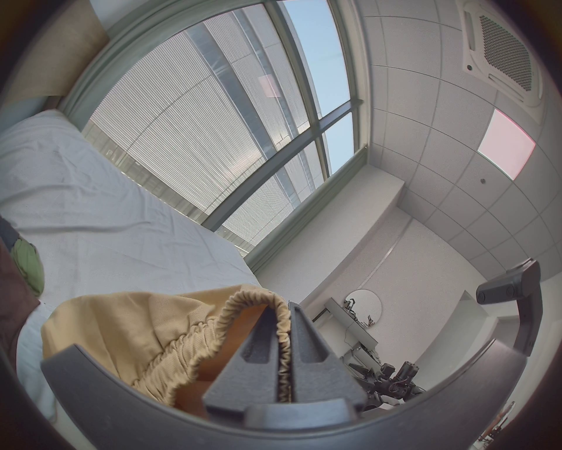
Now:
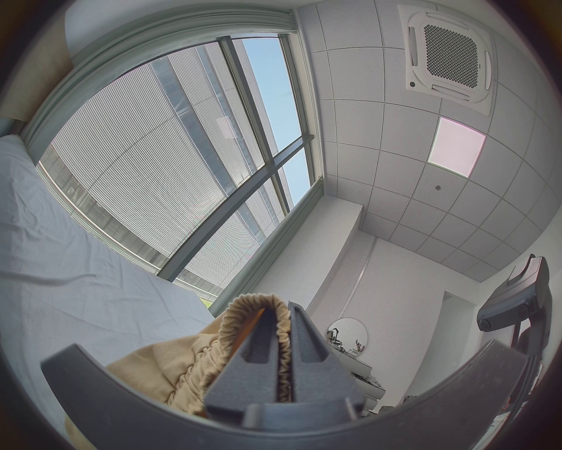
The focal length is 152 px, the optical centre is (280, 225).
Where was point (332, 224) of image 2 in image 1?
[371, 195]
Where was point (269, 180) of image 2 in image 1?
[312, 143]
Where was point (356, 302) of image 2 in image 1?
[378, 277]
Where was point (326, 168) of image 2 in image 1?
[372, 137]
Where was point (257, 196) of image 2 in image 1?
[296, 159]
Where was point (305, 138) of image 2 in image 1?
[353, 102]
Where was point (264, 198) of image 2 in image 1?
[302, 161]
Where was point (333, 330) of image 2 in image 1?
[350, 300]
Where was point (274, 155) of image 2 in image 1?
[320, 117]
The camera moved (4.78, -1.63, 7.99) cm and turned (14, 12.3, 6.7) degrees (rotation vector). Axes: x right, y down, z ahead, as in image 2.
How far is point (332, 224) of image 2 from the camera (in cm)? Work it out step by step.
Same point in image 1: (371, 195)
Lens distortion: too large to triangulate
Depth by eye ≈ 250.6 cm
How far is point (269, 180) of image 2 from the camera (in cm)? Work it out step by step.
Same point in image 1: (312, 143)
Lens distortion: too large to triangulate
Depth by eye ≈ 188.1 cm
